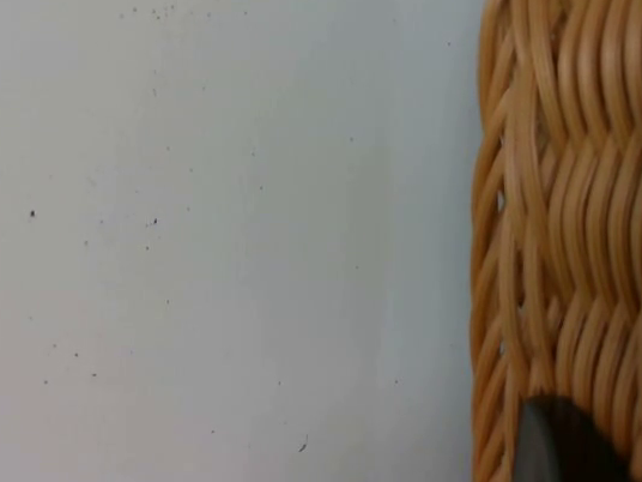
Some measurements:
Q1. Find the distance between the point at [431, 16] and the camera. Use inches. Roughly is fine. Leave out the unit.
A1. 10

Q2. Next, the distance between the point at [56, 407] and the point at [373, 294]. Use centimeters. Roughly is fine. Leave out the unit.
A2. 10

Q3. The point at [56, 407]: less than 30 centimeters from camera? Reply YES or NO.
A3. YES

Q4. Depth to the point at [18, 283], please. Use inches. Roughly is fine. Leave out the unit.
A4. 7

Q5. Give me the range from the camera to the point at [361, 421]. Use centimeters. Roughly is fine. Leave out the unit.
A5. 25

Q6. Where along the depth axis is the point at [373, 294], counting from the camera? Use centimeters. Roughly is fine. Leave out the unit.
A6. 25

